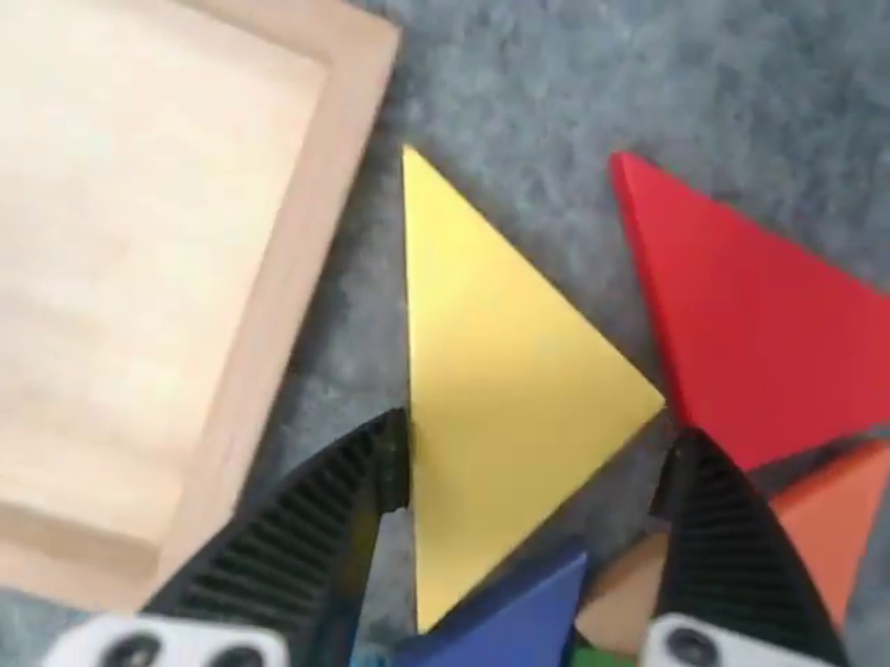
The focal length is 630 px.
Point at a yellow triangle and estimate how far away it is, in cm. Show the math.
Location: (502, 417)
Edges: (411, 389), (649, 381)
Size in pixels = √((649 - 411)² + (389 - 381)²) = 238 px
True size ≈ 4.6 cm
Distance = focal length × true size / size in pixels = 630 × 4.6 / 238 = 12.2 cm
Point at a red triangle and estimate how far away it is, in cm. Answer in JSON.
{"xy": [750, 334], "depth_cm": 12.3}
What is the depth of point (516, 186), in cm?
12.4
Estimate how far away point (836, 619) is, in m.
0.137
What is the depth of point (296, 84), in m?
0.116
